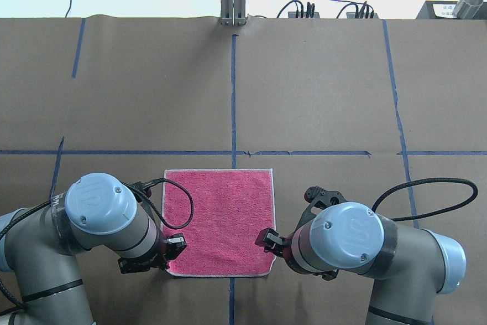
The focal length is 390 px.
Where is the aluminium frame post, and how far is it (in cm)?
(232, 13), 99.2 cm
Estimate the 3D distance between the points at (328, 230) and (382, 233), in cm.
6.3
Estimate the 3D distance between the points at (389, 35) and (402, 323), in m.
0.834
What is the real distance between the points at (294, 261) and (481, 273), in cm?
46.7
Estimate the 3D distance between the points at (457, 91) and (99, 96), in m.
0.891
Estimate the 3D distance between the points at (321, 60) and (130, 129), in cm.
51.1
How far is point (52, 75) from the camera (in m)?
0.971
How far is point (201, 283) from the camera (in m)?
0.790
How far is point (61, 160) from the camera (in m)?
0.888
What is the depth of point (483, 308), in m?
0.782
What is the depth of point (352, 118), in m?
0.933
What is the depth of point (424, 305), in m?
0.464
